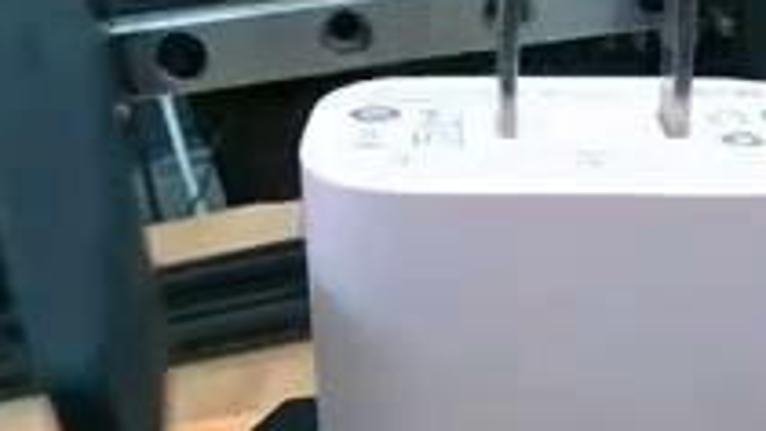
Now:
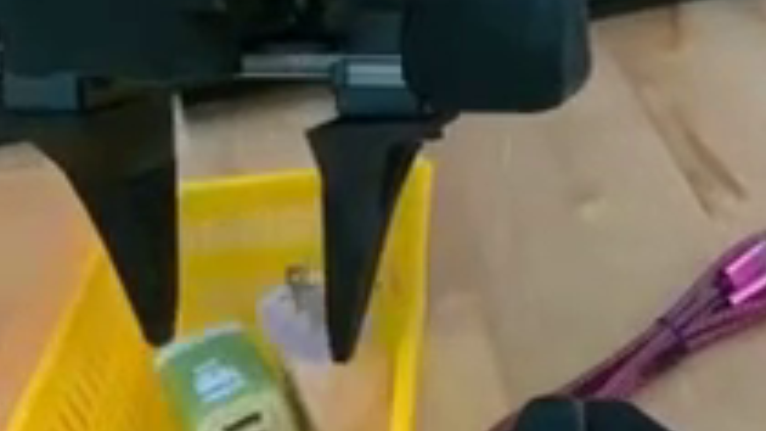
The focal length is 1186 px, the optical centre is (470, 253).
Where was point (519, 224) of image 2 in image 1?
out of view
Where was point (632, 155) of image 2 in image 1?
out of view
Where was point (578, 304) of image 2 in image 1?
out of view
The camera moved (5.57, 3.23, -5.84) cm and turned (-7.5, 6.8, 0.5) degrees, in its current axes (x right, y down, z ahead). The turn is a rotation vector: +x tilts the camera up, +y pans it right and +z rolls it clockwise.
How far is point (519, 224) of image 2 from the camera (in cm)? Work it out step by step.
In image 1: out of view, so can't triangulate
Depth ~ 46.6 cm
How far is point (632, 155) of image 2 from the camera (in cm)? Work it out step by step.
In image 1: out of view, so can't triangulate
Depth ~ 49.7 cm
